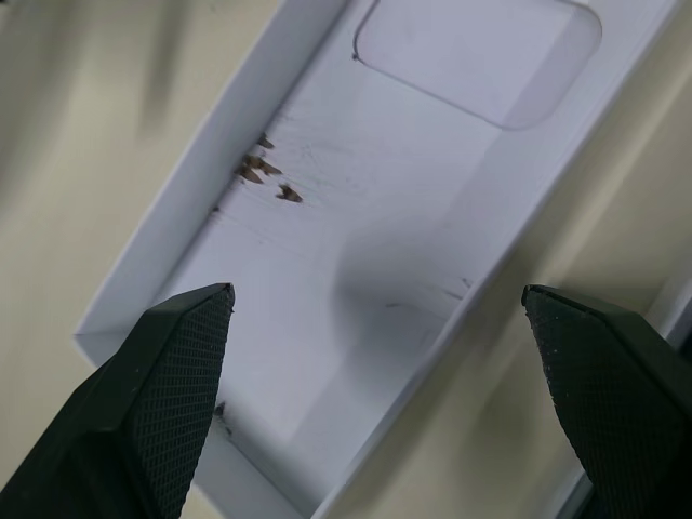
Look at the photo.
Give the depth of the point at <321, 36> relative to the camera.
15 centimeters.
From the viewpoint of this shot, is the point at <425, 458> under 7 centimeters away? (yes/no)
No.
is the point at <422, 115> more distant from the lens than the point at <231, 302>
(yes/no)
Yes.
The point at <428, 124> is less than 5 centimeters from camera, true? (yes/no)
No.
